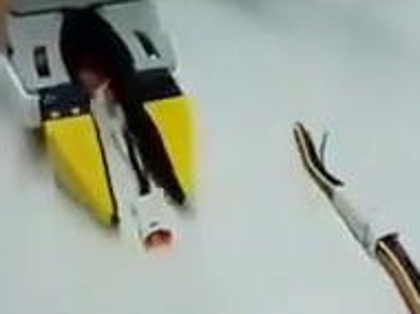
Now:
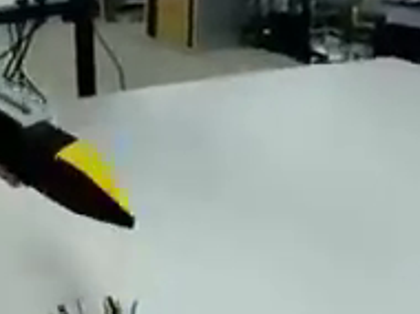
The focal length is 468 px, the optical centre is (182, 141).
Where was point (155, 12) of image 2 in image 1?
out of view
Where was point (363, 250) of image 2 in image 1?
out of view
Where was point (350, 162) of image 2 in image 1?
out of view
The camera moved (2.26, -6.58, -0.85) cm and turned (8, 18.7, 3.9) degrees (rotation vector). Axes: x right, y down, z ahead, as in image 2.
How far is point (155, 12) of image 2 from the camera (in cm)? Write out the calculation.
Same point in image 1: out of view, so can't triangulate
Depth ~ 535.8 cm
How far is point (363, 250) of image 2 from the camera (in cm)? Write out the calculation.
Same point in image 1: out of view, so can't triangulate
Depth ~ 30.7 cm
